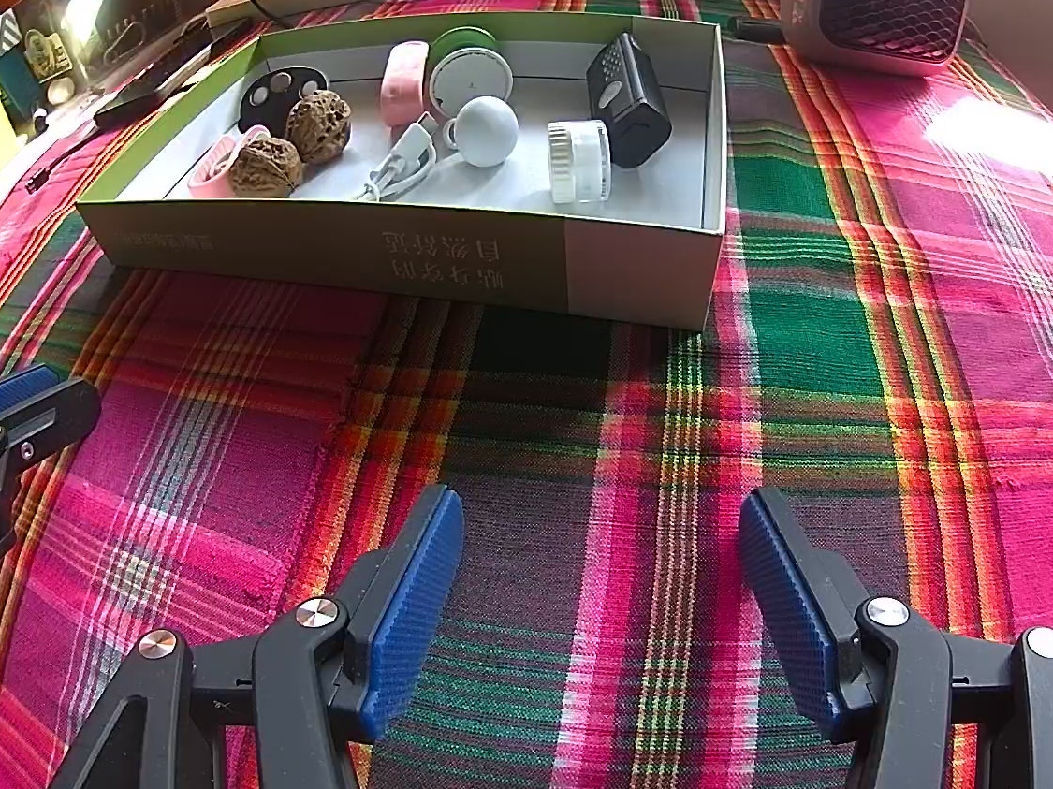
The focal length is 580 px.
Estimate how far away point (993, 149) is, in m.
0.237
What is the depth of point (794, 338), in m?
0.156
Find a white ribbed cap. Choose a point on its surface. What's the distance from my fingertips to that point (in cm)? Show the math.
Where the fingertips would meet: at (600, 513), depth ≈ 12.9 cm
White ribbed cap: at (577, 142), depth ≈ 16.9 cm
Forward = object depth - fingertip depth = 16.9 - 12.9 = 4.0 cm
Right of the fingertips ≈ -0.7 cm
Down from the fingertips ≈ -10.1 cm
Total distance = sqrt(forward^2 + right^2 + down^2) = sqrt(4.0^2 + (-0.7)^2 + (-10.1)^2) = 10.9 cm
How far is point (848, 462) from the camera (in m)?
0.132
